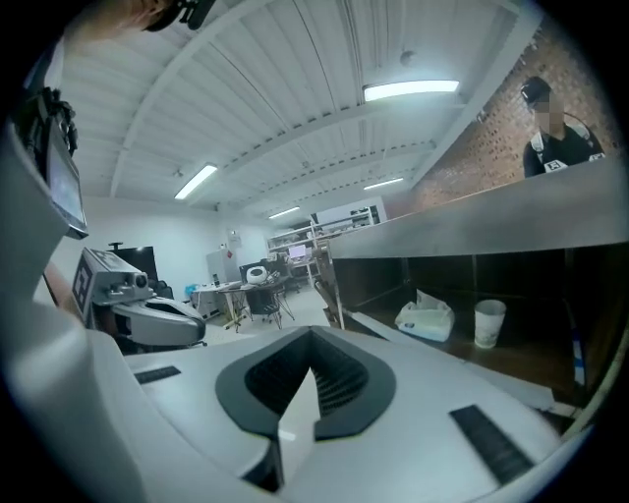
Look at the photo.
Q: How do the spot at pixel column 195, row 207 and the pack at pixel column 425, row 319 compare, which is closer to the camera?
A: the pack at pixel column 425, row 319
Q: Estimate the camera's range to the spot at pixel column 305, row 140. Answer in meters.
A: about 2.021 meters
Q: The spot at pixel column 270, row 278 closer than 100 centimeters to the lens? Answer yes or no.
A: no
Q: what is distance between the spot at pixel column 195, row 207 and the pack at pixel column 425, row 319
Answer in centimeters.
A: about 412.8 centimeters
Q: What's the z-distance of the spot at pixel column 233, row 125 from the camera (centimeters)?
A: about 138.8 centimeters
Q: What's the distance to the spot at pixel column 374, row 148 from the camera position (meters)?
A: about 2.507 meters
